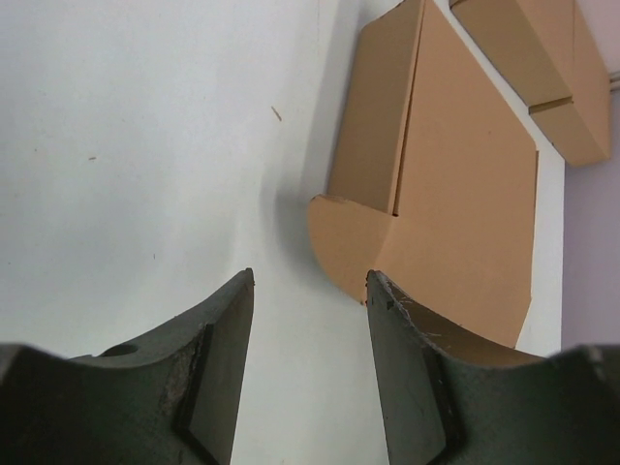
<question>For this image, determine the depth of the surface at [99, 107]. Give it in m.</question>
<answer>0.183 metres.</answer>
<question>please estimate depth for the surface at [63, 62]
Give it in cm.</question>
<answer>17.3 centimetres.</answer>
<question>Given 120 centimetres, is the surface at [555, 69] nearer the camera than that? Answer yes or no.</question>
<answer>Yes.</answer>
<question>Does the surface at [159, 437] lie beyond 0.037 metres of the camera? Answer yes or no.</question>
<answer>Yes.</answer>
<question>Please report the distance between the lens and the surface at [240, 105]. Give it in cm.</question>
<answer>23.8 centimetres.</answer>
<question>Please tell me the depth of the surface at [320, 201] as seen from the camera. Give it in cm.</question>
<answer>23.2 centimetres.</answer>
